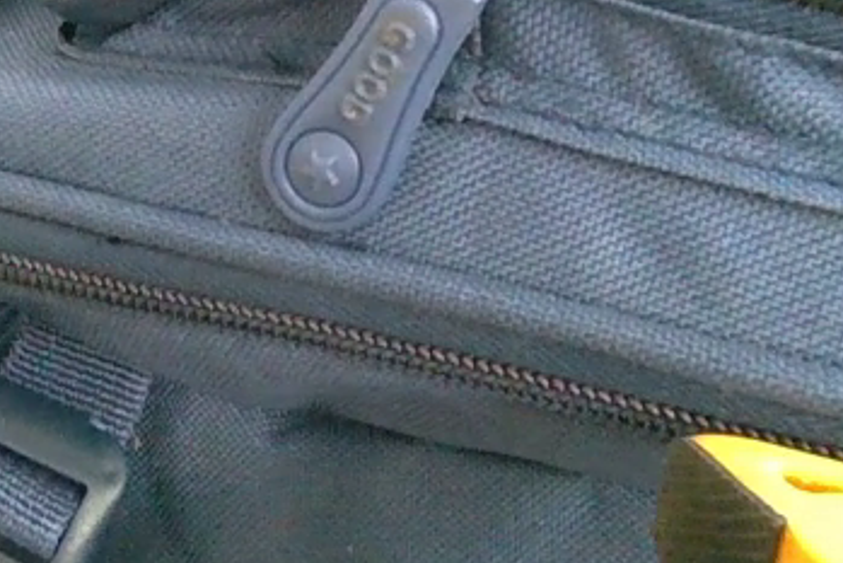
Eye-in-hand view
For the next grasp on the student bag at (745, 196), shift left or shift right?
Right.
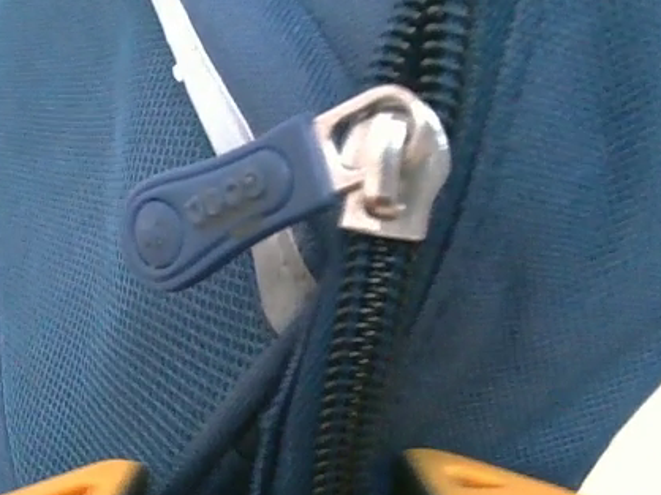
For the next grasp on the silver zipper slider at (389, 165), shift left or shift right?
Right.
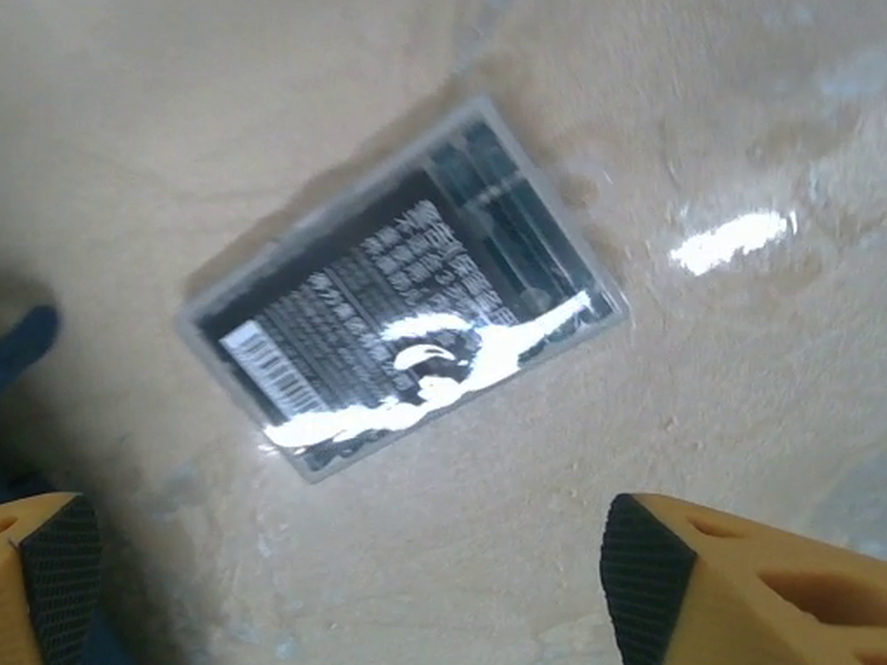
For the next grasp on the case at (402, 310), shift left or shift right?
Right.
